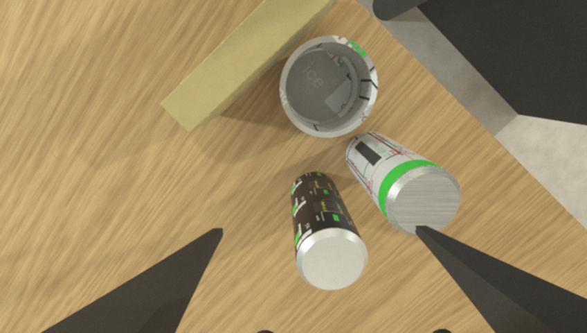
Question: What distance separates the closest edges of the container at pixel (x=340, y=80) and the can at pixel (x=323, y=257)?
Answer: ~5.3 cm

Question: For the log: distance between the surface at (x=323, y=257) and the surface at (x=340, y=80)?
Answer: ~17.5 cm

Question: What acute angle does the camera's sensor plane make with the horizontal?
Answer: ~18 degrees

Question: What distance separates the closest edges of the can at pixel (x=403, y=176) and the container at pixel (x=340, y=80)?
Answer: ~2.9 cm

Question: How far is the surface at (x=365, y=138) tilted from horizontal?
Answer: ~90 degrees

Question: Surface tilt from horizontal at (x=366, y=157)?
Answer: ~90 degrees

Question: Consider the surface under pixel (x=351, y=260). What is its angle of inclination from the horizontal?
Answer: ~0 degrees

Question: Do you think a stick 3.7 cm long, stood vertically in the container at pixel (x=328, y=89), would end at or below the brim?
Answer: yes

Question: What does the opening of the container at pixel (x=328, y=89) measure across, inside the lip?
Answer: ~6.9 cm

